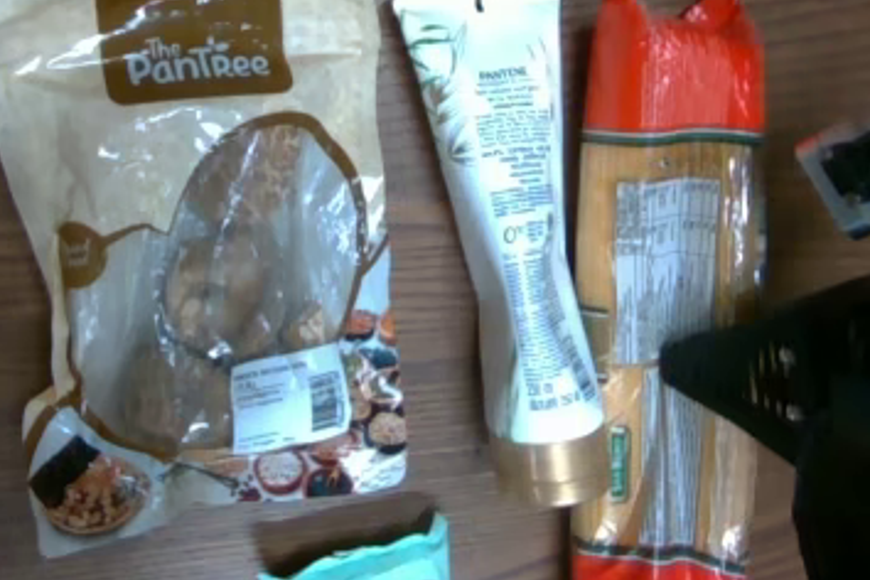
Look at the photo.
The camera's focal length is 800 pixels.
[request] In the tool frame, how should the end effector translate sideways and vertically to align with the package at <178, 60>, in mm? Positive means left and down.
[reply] [69, 20]
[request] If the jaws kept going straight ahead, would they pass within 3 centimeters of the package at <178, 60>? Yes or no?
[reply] no
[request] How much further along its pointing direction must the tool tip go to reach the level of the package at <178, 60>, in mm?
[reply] 215
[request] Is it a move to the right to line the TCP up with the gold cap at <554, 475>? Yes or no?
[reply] yes
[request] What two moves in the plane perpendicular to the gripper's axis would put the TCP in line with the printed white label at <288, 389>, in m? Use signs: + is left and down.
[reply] [0.030, 0.142]
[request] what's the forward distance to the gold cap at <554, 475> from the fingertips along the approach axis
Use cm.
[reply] 15.6
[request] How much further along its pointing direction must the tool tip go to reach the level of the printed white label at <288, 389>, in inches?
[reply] 6.9
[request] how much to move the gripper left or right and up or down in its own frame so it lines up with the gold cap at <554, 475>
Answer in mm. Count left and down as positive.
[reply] [-74, 169]
